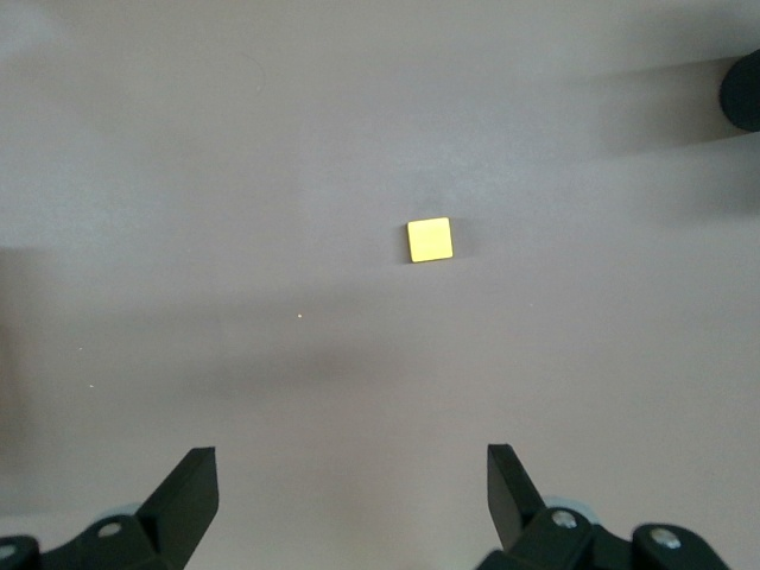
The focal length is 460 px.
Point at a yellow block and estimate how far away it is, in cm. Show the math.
Location: (429, 234)
Opposite edges: (410, 242), (450, 237)
Size in pixels = sqrt((450 - 410)^2 + (242 - 237)^2) = 40 px
Physical size: about 5.0 cm
Depth = focal length * physical size / size in pixels = 460 * 5.0 / 40 = 57.5 cm
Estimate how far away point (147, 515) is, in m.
0.11
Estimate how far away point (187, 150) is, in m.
0.59
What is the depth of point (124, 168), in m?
0.60
